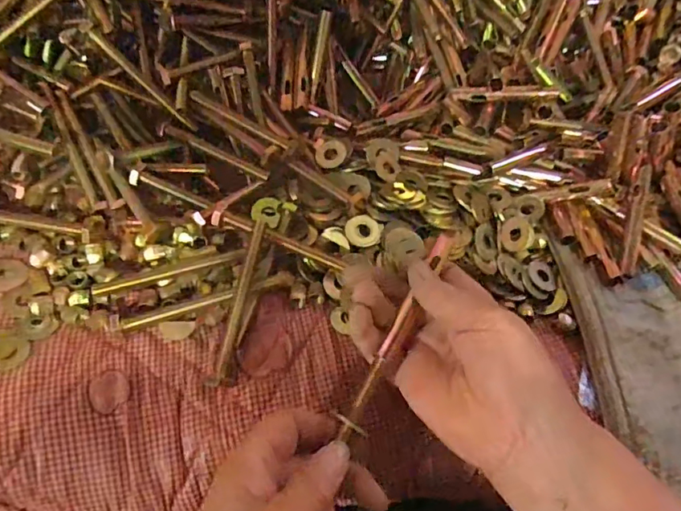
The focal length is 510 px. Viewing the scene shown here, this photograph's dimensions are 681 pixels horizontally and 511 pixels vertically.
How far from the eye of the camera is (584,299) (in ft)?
1.14

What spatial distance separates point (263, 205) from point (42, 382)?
18.1cm

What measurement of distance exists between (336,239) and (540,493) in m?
0.19

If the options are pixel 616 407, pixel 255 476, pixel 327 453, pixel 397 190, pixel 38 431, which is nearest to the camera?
pixel 255 476

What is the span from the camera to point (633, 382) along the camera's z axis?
1.048ft

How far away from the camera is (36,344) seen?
12.19 inches

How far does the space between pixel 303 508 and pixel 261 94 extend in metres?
0.30

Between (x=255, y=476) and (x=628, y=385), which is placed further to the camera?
(x=628, y=385)

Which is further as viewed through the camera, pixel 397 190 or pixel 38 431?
pixel 397 190

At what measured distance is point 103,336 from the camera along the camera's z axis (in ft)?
1.04

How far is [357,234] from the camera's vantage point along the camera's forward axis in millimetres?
347

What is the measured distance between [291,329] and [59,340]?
0.465 ft

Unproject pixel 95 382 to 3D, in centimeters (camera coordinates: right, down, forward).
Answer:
(-14.5, 7.5, 29.9)

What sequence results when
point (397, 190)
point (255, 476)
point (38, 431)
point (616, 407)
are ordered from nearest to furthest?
point (255, 476) < point (38, 431) < point (616, 407) < point (397, 190)

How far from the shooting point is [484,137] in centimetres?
41.7

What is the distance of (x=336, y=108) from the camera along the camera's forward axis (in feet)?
1.43

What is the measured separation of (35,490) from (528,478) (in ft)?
0.85

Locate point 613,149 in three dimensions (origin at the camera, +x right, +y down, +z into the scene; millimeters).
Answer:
(206, -80, 385)

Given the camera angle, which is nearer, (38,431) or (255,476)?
(255,476)

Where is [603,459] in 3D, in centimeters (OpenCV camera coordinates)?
(11.6, 9.0, 22.4)

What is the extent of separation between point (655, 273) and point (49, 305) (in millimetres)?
417

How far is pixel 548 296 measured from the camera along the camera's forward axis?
359mm

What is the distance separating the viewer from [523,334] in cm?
24.3
